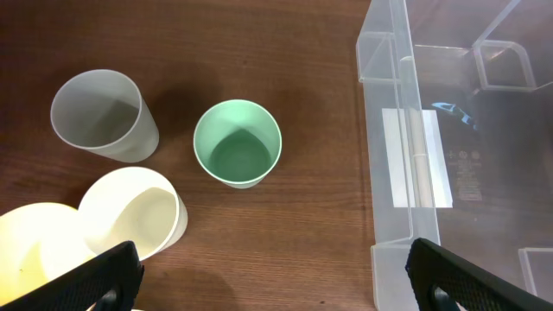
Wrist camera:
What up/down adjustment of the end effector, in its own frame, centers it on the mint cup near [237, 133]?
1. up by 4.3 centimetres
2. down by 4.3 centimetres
2
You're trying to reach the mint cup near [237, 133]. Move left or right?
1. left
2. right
1
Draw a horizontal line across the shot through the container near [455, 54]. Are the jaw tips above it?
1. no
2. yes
1
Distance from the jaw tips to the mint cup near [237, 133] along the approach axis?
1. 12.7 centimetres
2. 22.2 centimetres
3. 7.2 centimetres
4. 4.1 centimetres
2
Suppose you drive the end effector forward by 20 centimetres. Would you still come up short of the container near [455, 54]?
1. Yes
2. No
1
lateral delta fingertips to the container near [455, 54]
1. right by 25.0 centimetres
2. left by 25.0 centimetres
1
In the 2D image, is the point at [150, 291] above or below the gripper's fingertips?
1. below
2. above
1
